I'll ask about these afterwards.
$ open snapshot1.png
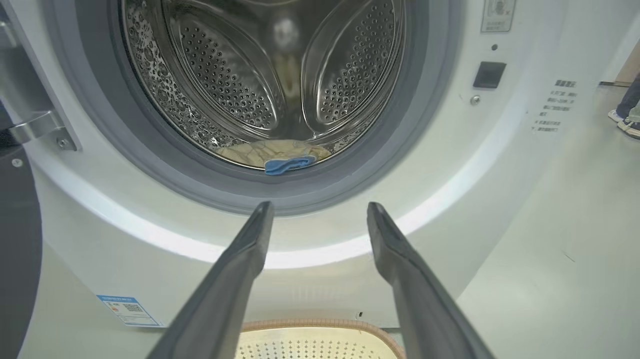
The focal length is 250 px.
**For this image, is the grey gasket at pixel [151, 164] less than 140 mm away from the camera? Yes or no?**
No

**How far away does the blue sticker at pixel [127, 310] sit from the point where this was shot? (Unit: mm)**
Approximately 403 mm.

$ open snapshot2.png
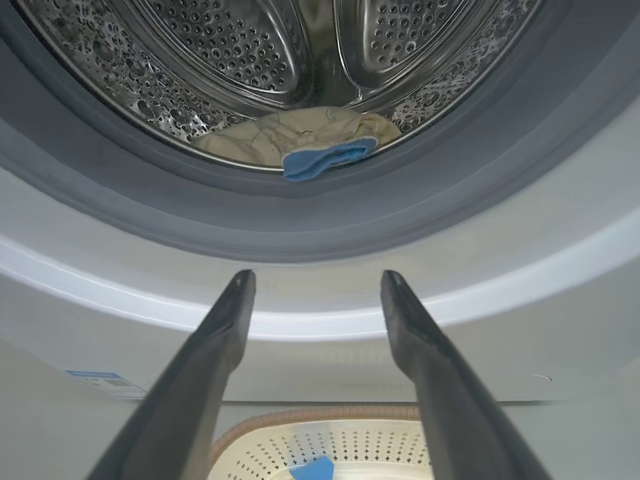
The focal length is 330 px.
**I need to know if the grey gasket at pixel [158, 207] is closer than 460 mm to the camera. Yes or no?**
Yes

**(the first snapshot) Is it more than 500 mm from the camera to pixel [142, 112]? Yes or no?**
No

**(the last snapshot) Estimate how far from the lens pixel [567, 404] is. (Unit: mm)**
Roughly 418 mm from the viewpoint.

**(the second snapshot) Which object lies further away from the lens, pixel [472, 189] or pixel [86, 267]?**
Pixel [86, 267] is farther.

